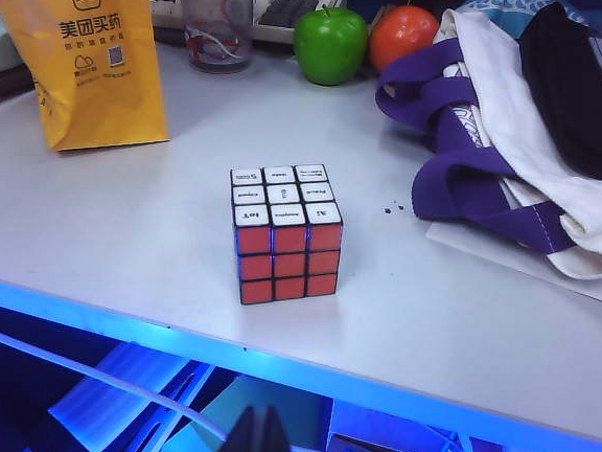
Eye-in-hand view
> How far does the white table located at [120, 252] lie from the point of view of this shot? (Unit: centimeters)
About 30.5 cm
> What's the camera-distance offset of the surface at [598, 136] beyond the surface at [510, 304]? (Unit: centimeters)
About 6.0 cm
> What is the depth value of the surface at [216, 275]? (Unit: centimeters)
About 29.2 cm
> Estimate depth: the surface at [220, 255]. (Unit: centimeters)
About 30.7 cm
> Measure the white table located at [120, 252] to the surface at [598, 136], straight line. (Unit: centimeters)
About 34.2 cm
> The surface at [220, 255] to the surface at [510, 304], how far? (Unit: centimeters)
About 18.1 cm
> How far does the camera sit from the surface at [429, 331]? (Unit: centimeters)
About 26.6 cm
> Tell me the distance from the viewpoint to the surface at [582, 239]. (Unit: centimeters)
About 28.2 cm
